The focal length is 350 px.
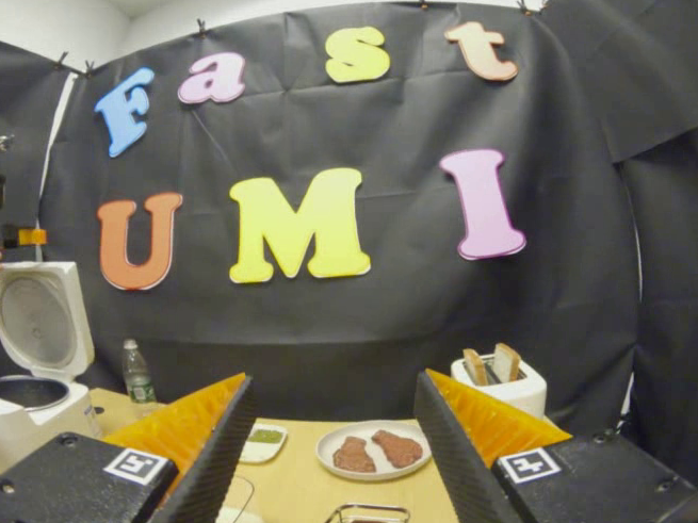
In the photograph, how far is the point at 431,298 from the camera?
0.77 meters

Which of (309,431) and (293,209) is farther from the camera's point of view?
(293,209)

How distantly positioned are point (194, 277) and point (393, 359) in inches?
21.96

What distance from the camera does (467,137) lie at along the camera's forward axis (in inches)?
31.68

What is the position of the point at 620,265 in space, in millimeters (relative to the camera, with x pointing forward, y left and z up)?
(698, -731, -26)

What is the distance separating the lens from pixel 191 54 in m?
0.89

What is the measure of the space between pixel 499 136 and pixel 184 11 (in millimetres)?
1944

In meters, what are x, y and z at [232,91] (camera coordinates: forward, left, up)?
(0.887, 0.356, 0.596)

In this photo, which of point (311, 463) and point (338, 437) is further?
point (338, 437)

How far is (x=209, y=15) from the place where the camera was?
1247 mm

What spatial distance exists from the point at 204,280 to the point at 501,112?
37.77 inches

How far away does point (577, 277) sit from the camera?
0.73 m

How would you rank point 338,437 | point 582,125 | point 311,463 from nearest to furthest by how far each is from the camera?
point 311,463 < point 338,437 < point 582,125

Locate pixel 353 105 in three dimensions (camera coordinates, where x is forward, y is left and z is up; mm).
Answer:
(857, -16, 489)

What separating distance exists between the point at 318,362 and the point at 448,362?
310mm

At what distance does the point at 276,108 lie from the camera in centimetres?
87.8

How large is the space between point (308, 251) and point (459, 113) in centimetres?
59.0

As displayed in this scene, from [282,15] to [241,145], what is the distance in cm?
63.1

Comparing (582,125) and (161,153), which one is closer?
(582,125)

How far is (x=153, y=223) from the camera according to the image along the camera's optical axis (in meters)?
0.84

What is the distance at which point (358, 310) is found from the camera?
31.11 inches

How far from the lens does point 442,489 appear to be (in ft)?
1.24

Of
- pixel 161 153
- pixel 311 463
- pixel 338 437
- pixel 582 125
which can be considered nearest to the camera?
pixel 311 463
